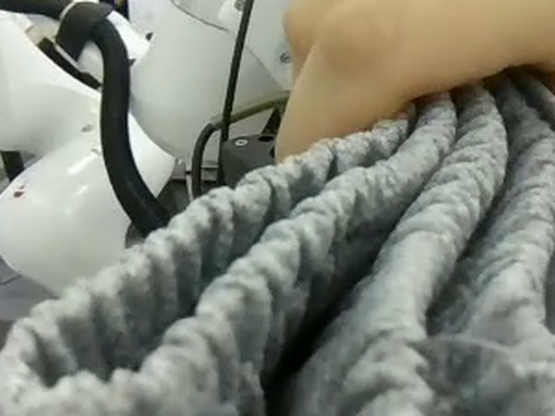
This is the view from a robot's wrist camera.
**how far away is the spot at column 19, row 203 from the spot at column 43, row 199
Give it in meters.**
0.024m

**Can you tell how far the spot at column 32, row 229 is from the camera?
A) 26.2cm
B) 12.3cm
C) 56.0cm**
C

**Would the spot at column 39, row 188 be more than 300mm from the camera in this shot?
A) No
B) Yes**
B

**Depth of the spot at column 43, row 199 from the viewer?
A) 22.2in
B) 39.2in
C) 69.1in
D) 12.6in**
A

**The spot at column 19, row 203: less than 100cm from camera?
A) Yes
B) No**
A

